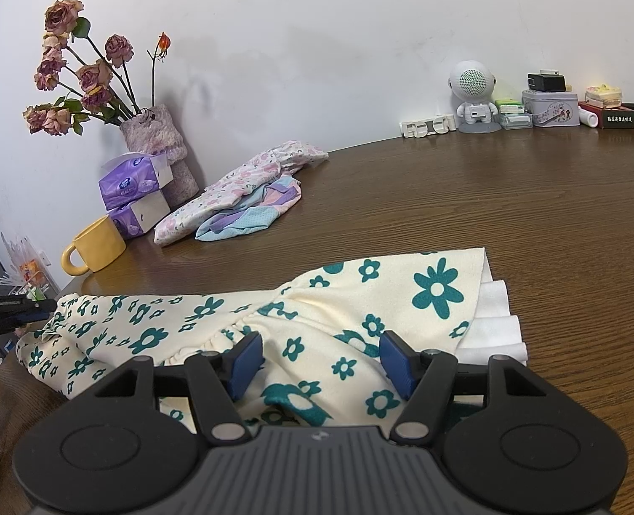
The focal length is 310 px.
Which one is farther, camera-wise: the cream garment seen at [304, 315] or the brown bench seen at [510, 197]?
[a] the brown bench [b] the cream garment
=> a
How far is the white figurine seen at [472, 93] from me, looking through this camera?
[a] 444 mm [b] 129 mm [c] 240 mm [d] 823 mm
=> a
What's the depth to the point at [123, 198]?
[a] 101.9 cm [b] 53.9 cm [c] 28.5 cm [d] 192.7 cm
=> b
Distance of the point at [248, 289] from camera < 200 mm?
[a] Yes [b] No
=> b
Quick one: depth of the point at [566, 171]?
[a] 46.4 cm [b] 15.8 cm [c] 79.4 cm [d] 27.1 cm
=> d
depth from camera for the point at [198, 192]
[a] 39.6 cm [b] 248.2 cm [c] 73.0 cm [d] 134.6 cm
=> c
